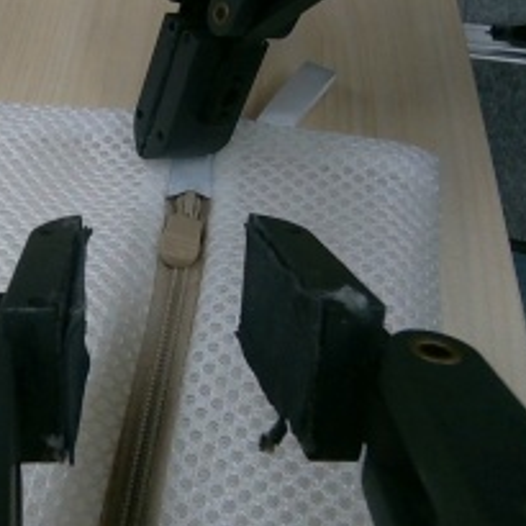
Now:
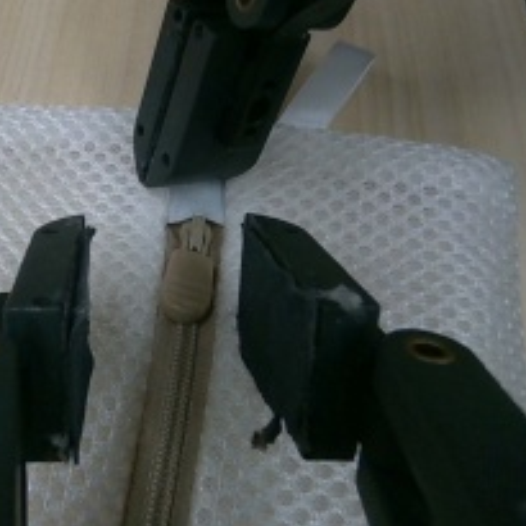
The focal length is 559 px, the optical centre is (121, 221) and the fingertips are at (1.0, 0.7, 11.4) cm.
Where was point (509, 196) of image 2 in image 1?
[434, 179]
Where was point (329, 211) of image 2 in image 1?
[293, 187]
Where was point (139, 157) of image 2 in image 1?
[139, 135]
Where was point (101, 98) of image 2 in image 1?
[117, 102]
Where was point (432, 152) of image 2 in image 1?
[374, 144]
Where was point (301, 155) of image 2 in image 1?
[272, 144]
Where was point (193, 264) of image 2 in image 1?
[185, 224]
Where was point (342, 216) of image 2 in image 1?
[302, 190]
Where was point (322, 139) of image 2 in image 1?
[289, 133]
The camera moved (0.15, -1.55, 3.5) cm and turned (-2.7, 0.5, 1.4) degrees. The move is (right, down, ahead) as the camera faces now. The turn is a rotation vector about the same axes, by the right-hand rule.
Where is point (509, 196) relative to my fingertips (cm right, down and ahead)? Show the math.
Match in image 1: (434, 179)
Lens distortion: small
Without the rotation = (434, 179) rotated by (2.7, -0.5, -1.4) degrees = (428, 145)
Parallax in x = 428 − 509 = -81 px
Pixels from centre = 428 − 121 = 307 px
Depth = (focal length × move right − pixels from centre × move ahead) / parallax = (559 × 0.15 − 307 × 3.5) / (-81) = (83.85 − 1074.5) / (-81) = -990.65 / (-81) = 12.2 cm
Right of the camera = (x − centre x) × depth / focal length = (509 − 121) × 12.2 / 559 = 8.5 cm
Down from the camera = (y − centre y) × depth / focal length = (196 − 221) × 12.2 / 559 = -0.5 cm
Offset = (right, down, depth) − fingertips = (8.5, -0.5, 12.2) − (1.0, 0.7, 11.4) = (7.5, -1.2, 0.8) cm
Would the fingertips close on that exact spot? no
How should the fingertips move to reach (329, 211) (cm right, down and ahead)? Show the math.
Match in image 1: (293, 187)
Lens distortion: small
Without the rotation = (293, 187) rotated by (2.7, -0.5, -1.4) degrees = (287, 156)
Parallax in y = 156 − 211 = -55 px
Pixels from centre = 156 − 221 = -65 px
Depth = (focal length × move down − pixels from centre × move ahead) / parallax = (559 × (-1.55) − (-65) × 3.5) / (-55) = (-866.45 − (-227.5)) / (-55) = -638.95 / (-55) = 11.6 cm
Right of the camera = (x − centre x) × depth / focal length = (329 − 121) × 11.6 / 559 = 4.3 cm
Down from the camera = (y − centre y) × depth / focal length = (211 − 221) × 11.6 / 559 = -0.2 cm
Offset = (right, down, depth) − fingertips = (4.3, -0.2, 11.6) − (1.0, 0.7, 11.4) = (3.3, -0.9, 0.2) cm
Would the fingertips close on that exact spot? maybe
